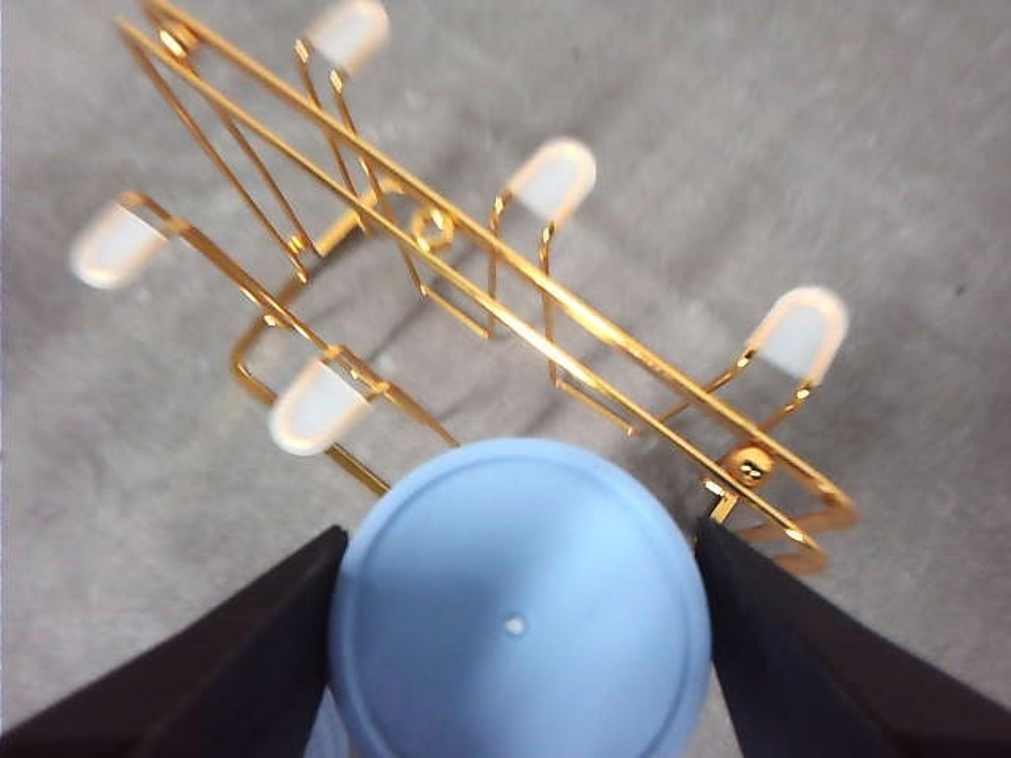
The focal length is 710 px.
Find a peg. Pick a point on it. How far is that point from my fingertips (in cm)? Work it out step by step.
Where the fingertips would meet: pixel (523, 547), depth ≈ 12.3 cm
Peg: pixel (324, 405), depth ≈ 18.8 cm
Forward = object depth - fingertip depth = 18.8 - 12.3 = 6.5 cm
Right of the fingertips ≈ -5.2 cm
Down from the fingertips ≈ -2.2 cm
Total distance = √(forward² + right² + down²) = √(6.5² + (-5.2)² + (-2.2)²) = 8.6 cm
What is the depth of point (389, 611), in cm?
10.5
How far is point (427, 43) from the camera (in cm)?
38.5
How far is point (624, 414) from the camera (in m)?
0.328
